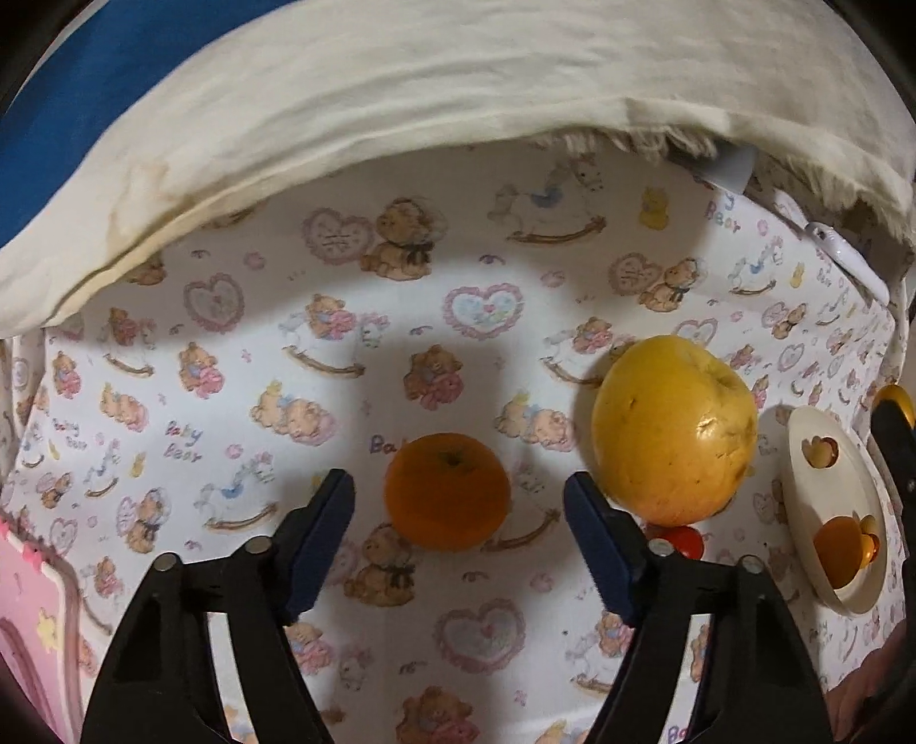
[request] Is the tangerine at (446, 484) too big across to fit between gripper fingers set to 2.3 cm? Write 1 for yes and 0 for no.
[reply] 1
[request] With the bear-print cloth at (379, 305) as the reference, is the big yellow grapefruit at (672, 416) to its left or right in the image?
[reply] right
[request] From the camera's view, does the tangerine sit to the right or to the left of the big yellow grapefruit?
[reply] left
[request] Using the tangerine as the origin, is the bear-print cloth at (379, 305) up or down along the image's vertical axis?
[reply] up
